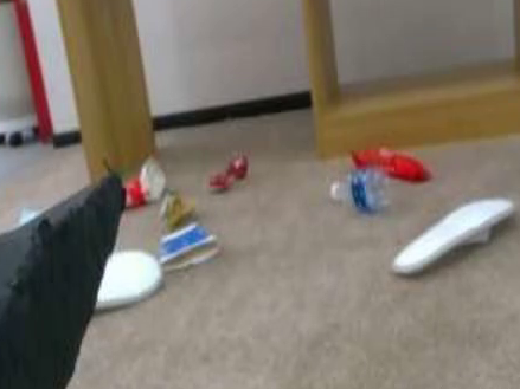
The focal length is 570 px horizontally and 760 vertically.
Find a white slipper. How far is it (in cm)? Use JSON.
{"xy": [469, 225], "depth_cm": 89.9}
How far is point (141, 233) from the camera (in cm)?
127.2
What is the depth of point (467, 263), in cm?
87.9
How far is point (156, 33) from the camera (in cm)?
217.2
